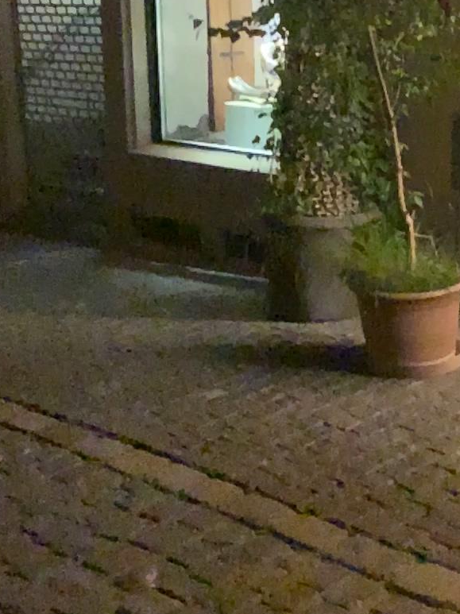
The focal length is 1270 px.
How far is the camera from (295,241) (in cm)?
499

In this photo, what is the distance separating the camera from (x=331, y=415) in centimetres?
467

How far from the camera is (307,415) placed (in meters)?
4.69

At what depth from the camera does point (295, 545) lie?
146 inches

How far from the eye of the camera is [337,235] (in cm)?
498

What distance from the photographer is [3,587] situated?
356cm

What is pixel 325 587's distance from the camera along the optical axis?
3.46 m

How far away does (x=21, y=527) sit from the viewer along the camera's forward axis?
12.9ft

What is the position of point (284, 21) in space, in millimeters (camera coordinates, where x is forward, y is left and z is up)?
(4537, -193, 1037)

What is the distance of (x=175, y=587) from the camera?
11.5ft
